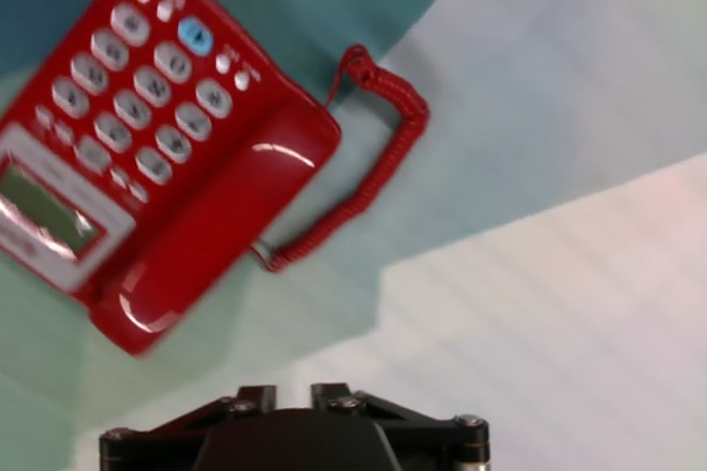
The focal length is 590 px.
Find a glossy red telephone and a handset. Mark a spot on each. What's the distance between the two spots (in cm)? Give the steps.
Glossy red telephone: pixel (160, 141), depth ≈ 35.2 cm
Handset: pixel (212, 230), depth ≈ 37.5 cm
Difference in the image plane ≈ 5.9 cm
Depth difference = 37.5 − 35.2 = 2.3 cm
Distance = √(difference in the image plane² + depth difference²) = √(5.9² + 2.3²) = 6.3 cm
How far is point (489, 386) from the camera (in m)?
0.480
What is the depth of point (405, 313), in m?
0.450
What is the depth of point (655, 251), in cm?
41.5
